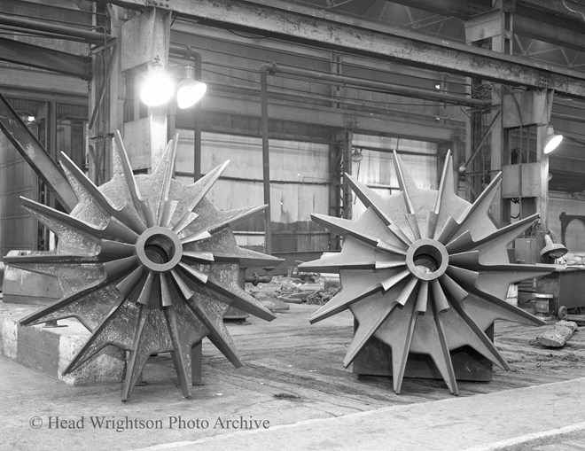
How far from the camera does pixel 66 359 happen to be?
6.11m

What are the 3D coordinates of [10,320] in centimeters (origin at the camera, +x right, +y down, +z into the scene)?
(-292, 98, 737)

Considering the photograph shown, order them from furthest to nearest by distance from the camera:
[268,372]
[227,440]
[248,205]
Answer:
[248,205] > [268,372] > [227,440]

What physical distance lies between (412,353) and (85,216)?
3.04m

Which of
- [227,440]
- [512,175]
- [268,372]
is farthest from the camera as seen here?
[512,175]

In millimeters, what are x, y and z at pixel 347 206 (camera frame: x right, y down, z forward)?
(1870, -639, 24469)

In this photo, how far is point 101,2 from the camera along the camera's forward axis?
9.02 meters

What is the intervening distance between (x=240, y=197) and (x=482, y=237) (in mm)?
17298

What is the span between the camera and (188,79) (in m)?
10.4

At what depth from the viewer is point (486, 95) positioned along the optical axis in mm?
15453

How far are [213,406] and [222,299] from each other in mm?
887

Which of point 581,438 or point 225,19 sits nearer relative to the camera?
point 581,438

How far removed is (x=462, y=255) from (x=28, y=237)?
17.2 meters

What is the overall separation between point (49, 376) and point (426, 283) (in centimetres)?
344

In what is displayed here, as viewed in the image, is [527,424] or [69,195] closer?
[527,424]

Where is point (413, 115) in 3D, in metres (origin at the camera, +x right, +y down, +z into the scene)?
(4.73, -4.30, 27.88)

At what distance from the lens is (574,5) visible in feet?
53.9

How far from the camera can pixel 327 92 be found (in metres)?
25.9

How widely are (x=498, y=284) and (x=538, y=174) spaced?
329 inches

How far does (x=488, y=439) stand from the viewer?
4.30 meters

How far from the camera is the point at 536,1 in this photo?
1558 cm

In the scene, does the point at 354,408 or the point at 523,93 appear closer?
the point at 354,408

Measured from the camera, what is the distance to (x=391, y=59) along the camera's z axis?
41.1 feet
